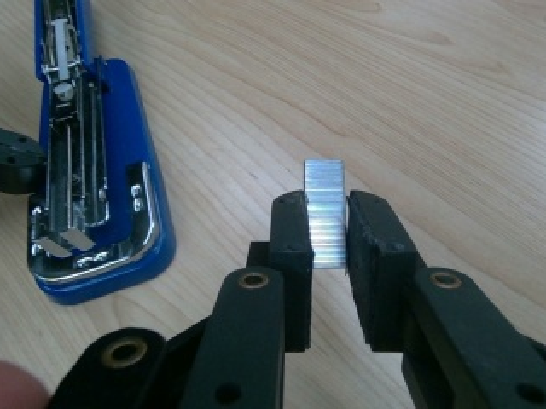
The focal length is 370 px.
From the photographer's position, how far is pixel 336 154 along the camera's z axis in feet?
0.60

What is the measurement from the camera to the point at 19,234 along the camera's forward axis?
18.2 cm

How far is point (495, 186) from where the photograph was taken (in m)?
0.16

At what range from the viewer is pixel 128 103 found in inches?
7.85

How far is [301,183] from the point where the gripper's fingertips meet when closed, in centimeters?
6.8

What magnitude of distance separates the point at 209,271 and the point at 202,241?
0.01 metres

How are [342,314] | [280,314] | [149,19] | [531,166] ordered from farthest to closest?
[149,19] → [531,166] → [342,314] → [280,314]

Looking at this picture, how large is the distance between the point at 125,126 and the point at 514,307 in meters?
0.19

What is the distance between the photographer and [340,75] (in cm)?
20.8

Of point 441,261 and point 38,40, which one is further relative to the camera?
point 38,40

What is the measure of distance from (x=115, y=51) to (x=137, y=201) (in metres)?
0.13

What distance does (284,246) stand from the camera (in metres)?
0.07

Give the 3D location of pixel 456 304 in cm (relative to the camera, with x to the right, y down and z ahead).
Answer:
(3.1, 1.7, 6.1)

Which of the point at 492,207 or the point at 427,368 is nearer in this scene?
the point at 427,368

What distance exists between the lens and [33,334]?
0.16 meters

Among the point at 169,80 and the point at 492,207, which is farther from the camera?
the point at 169,80

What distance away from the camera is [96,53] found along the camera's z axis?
0.784 ft

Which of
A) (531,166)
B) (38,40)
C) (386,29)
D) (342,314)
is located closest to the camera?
(342,314)

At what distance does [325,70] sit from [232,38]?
0.213 feet

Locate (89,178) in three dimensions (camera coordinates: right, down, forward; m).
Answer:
(-0.076, -0.011, 0.159)

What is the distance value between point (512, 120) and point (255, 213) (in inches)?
5.47

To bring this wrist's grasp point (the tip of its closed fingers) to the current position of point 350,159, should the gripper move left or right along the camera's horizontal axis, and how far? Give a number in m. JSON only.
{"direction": "right", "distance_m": 0.022}

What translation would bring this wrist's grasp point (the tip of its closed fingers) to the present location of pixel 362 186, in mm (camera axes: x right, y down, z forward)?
(26, -15, 61)

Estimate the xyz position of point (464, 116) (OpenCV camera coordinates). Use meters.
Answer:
(0.099, -0.045, 0.185)

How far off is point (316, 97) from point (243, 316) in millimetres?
162

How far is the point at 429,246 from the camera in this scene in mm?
154

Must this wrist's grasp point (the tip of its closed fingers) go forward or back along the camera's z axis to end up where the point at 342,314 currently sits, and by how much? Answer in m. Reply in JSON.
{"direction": "forward", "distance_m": 0.034}
